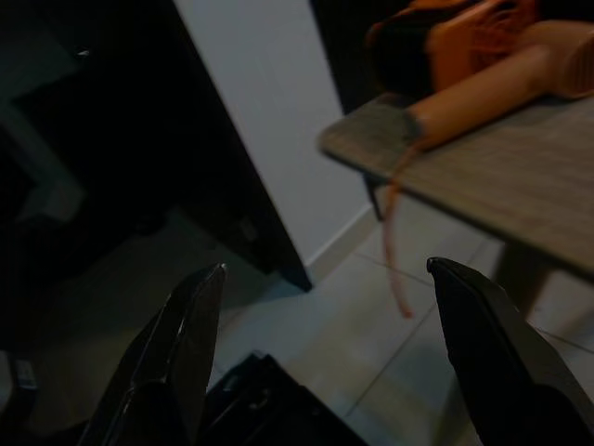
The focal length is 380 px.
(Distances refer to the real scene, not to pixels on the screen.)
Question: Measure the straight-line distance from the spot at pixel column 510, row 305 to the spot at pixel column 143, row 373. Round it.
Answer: about 3 in

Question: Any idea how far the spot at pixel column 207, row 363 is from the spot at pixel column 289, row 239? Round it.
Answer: about 43 in

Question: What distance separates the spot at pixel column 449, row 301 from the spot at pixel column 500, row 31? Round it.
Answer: about 9 in

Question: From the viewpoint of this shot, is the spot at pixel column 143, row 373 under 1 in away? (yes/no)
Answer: no

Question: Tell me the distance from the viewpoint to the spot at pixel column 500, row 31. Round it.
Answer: about 10 in

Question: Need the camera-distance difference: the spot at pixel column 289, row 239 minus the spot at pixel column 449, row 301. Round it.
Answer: about 42 in

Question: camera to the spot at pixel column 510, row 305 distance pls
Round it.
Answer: about 3 in

